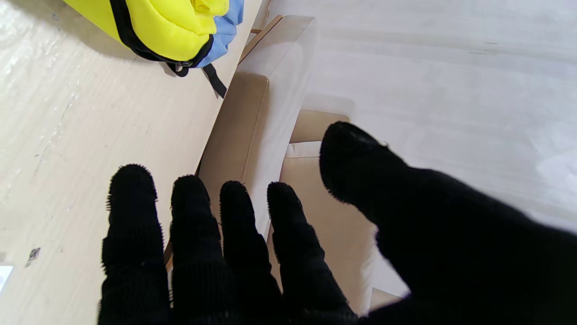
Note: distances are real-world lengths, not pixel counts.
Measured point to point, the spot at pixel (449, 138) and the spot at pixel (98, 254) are 60.2 centimetres apart.
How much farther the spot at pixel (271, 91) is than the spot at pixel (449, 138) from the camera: 9.1 centimetres.
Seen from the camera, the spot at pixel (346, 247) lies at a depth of 48.4 centimetres.
